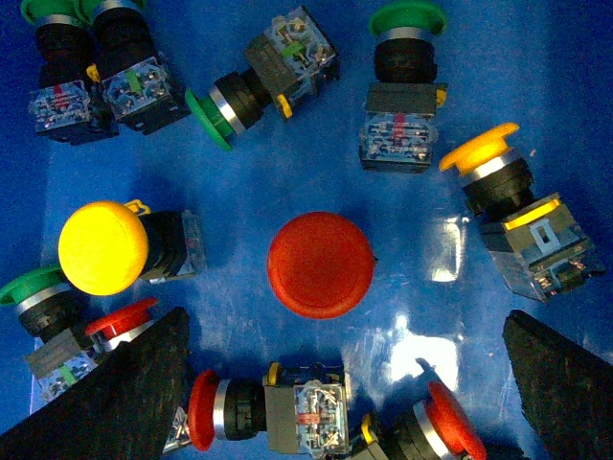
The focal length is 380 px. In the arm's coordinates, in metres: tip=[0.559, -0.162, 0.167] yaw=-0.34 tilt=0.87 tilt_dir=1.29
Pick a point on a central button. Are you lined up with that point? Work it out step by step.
Central button: at (319, 264)
Going straight down, the gripper lands at: (333, 344)
Offset right in the image: about -0.006 m
Offset up in the image: about 0.022 m
Image right, in the arm's axes = (cos(yaw), sin(yaw)) = (cos(-0.34), sin(-0.34)) = (0.943, -0.333)
Image up, in the arm's axes = (-sin(yaw), cos(yaw)) = (0.333, 0.943)
Move = offset right * image right + offset up * image up = -0.006 * (0.943, -0.333) + 0.022 * (0.333, 0.943) = (0.002, 0.023) m
New position = tip + move = (0.559, -0.162) + (0.002, 0.023) = (0.561, -0.139) m
Distance to move = sqrt(0.002^2 + 0.023^2) = 0.023 m
Lined up (within 0.02 m)? 0.023 >= 0.02, so no
